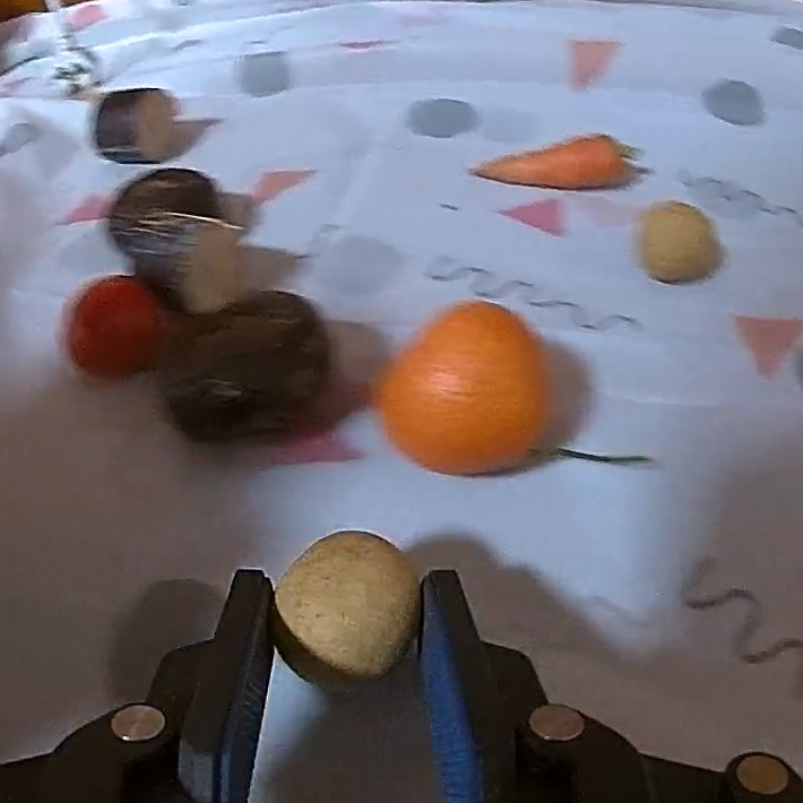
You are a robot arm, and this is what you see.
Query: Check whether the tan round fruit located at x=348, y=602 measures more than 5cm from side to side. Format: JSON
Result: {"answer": false}
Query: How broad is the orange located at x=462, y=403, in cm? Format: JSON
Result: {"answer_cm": 3.6}
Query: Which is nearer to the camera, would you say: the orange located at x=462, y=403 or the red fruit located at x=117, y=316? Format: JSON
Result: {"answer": "orange"}
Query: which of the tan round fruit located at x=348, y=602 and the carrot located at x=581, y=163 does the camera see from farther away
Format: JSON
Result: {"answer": "carrot"}
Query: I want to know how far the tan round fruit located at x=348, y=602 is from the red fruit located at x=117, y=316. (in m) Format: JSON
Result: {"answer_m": 0.118}
